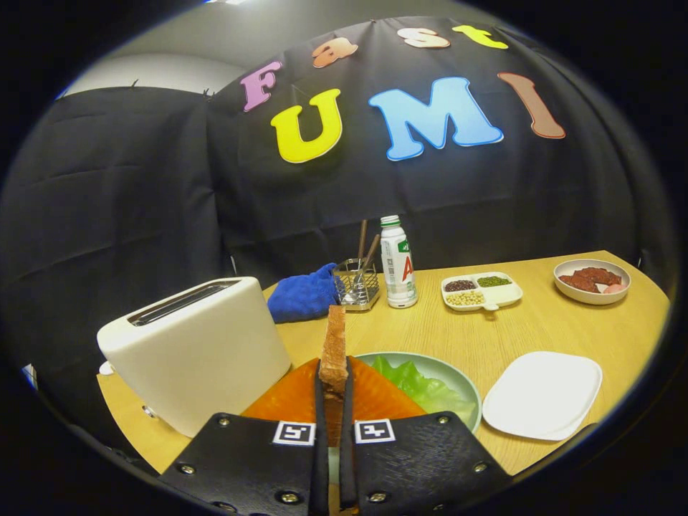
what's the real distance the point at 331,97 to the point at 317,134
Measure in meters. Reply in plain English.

The point at 331,97 and the point at 317,134 are 0.181 m apart.

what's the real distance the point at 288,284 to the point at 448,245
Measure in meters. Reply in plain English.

The point at 288,284 and the point at 448,245 are 0.449 m apart.

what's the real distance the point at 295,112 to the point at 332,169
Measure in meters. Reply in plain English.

The point at 295,112 and the point at 332,169 are 0.337 m apart.

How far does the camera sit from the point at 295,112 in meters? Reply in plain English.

From the viewpoint of this photo, the point at 295,112 is 0.706 m away.

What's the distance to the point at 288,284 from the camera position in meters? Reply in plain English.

From the lens, the point at 288,284 is about 0.534 m away.

